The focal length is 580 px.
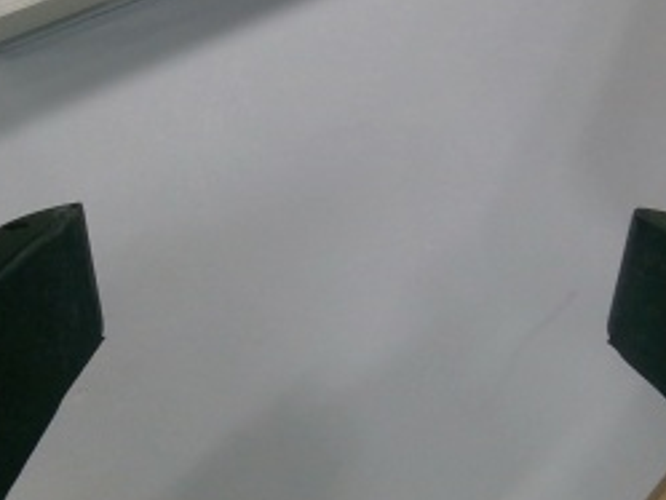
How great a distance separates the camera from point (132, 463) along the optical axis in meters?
0.136

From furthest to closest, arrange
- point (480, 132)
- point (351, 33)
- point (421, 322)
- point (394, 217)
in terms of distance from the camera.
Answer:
1. point (351, 33)
2. point (480, 132)
3. point (394, 217)
4. point (421, 322)

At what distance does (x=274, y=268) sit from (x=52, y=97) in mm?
111

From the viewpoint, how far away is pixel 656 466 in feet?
0.475

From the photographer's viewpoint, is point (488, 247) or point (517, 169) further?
point (517, 169)

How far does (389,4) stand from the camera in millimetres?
256

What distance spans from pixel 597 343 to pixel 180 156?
142mm

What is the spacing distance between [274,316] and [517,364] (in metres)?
0.067

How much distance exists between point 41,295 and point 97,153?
127 millimetres

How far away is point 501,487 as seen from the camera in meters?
0.139

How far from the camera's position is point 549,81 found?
23.2 centimetres

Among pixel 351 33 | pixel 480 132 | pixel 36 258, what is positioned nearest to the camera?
pixel 36 258

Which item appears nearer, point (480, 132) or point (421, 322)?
point (421, 322)

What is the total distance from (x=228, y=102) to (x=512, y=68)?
11.4 centimetres

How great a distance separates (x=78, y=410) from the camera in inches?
5.61

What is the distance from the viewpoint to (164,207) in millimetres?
182

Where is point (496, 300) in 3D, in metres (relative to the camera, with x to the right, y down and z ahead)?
(0.047, 0.015, 0.170)

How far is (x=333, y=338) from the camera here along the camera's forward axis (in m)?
0.159

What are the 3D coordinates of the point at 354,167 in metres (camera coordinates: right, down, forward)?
(0.007, -0.028, 0.197)

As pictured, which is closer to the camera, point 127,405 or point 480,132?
point 127,405

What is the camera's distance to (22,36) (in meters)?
0.220

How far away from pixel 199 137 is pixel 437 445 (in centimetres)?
12.7

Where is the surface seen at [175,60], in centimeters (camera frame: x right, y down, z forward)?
(-6.2, -7.4, 22.5)
